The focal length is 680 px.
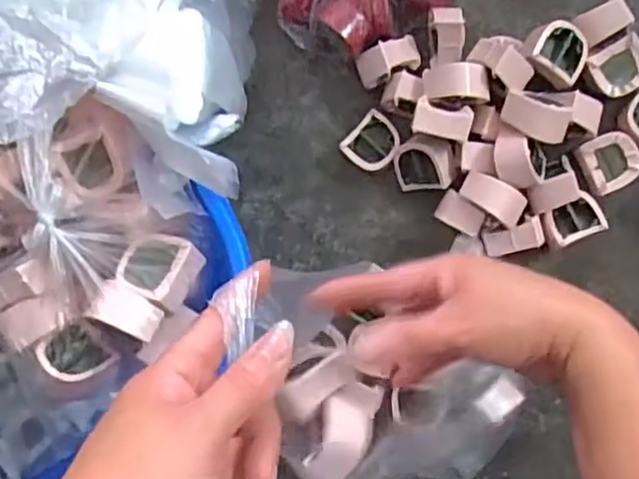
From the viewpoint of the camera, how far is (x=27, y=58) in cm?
38.3

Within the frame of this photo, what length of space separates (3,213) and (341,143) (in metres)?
0.266

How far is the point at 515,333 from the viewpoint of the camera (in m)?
0.337

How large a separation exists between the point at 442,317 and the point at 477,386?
22.0 cm

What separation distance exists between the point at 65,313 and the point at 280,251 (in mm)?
217

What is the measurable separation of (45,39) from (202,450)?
0.839 ft

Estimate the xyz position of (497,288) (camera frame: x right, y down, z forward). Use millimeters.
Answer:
(91, 25, 343)

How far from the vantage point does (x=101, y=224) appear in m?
0.453

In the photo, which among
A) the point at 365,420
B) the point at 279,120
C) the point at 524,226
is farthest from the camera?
the point at 279,120

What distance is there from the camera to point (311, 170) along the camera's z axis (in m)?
0.603

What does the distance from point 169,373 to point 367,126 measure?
1.139 ft

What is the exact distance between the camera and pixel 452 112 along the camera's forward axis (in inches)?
20.78

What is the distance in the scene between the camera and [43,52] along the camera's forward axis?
0.386m

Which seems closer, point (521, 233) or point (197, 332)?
point (197, 332)

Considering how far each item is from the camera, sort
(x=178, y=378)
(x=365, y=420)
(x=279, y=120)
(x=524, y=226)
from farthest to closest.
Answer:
(x=279, y=120), (x=524, y=226), (x=365, y=420), (x=178, y=378)

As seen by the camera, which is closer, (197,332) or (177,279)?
(197,332)

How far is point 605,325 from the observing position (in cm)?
32.5

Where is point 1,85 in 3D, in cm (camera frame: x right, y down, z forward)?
(-16.8, -8.1, 36.9)

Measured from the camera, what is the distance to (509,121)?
0.528m

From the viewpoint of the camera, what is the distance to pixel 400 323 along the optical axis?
14.01 inches

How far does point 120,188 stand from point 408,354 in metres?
0.222

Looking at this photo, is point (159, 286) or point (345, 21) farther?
point (345, 21)

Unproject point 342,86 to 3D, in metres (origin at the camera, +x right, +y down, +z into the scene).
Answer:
(0.020, -0.133, 0.591)
